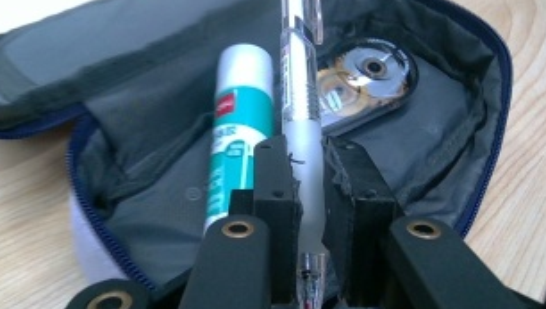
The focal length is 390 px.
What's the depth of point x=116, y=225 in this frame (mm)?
151 mm.
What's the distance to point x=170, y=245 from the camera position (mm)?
149 mm.
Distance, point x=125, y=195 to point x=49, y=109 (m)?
0.044 m.
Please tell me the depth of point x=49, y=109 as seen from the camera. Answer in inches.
5.6 in.
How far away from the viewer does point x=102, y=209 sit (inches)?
6.0 in.
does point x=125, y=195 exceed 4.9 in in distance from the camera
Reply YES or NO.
YES.
